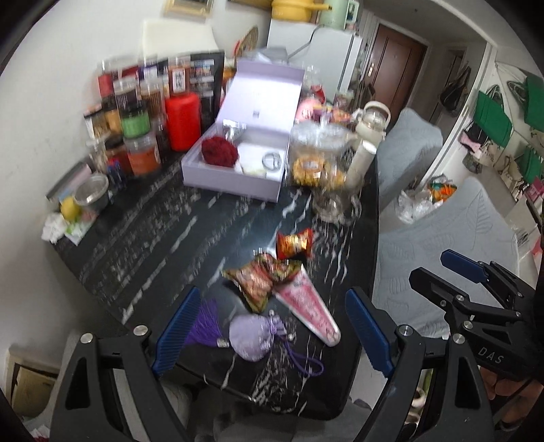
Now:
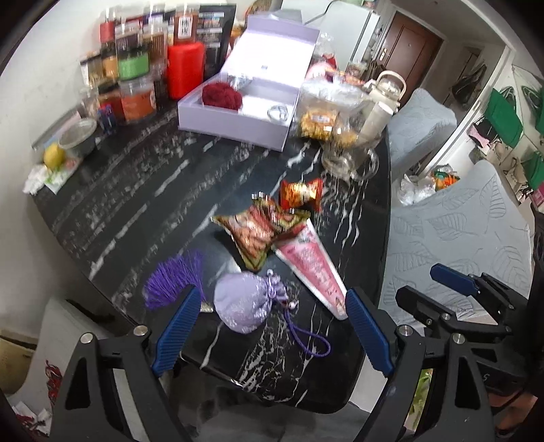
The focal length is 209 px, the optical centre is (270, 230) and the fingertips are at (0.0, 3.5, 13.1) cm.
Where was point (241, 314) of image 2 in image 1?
[251, 347]
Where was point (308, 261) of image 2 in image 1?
[302, 301]
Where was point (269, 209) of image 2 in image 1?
[267, 263]
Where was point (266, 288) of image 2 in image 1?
[268, 326]
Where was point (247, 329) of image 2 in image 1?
[256, 358]
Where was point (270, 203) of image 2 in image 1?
[268, 258]
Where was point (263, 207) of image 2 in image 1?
[263, 262]
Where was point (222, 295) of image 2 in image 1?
[235, 333]
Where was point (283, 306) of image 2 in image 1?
[282, 339]
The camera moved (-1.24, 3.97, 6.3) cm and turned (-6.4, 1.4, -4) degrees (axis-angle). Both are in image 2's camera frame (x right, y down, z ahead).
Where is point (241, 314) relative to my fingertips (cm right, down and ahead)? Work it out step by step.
Match in image 1: (251, 347)
Lens distortion: too large to triangulate
Depth by eye ≈ 19.4 cm
Right of the camera ≈ -2.9 cm
Down from the camera ≈ 8.4 cm
Offset = (right, down, depth) - fingertips = (-2.9, 8.4, 19.4) - (0.0, 3.5, 13.1) = (-2.9, 4.9, 6.3) cm
Would closing now pinch that exact spot? no
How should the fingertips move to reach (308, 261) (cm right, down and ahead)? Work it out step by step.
Match in image 1: (302, 301)
Lens distortion: small
Without the rotation = (302, 301) rotated by (6.4, -1.4, 4) degrees = (292, 277)
Parallax in x = 292 - 308 = -16 px
Pixels from centre = 292 - 270 = 22 px
Depth = (focal length × move right - pixels from centre × move ahead) / parallax = (209 × (-1.24) - 22 × 6.3) / (-16) = (-259.16 - 138.6) / (-16) = -397.76 / (-16) = 24.9 cm
Right of the camera = (x - centre x) × depth / focal length = (308 - 270) × 24.9 / 209 = 4.5 cm
Down from the camera = (y - centre y) × depth / focal length = (261 - 230) × 24.9 / 209 = 3.7 cm
Offset = (right, down, depth) - fingertips = (4.5, 3.7, 24.9) - (0.0, 3.5, 13.1) = (4.5, 0.2, 11.8) cm
Would closing now pinch that exact spot? no
